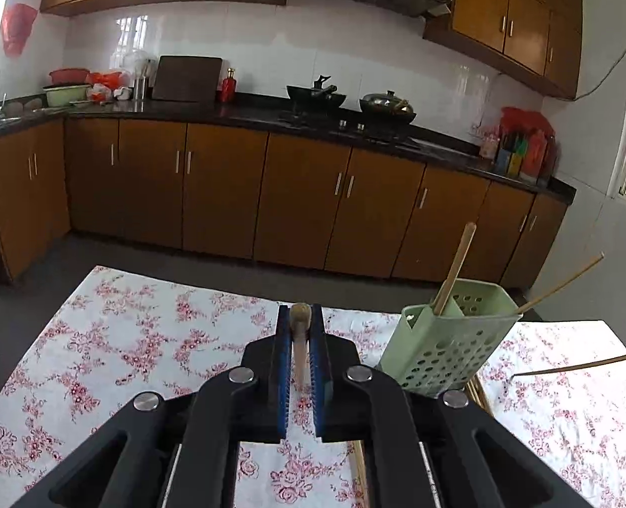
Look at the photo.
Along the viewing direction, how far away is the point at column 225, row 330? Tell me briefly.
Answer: Roughly 38.0 centimeters.
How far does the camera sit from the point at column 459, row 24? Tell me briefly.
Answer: About 118.2 centimeters.
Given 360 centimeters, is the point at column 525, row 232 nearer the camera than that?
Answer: Yes.
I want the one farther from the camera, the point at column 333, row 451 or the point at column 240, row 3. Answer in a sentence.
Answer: That's the point at column 240, row 3.
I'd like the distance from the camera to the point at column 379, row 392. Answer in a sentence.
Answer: The camera is 7.1 centimeters from the point at column 379, row 392.
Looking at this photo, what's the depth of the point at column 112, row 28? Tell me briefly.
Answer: Around 133.8 centimeters.
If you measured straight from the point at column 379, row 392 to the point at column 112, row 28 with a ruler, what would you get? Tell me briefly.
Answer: Roughly 243.5 centimeters.
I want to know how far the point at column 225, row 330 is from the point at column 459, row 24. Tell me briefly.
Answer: 179.9 centimeters
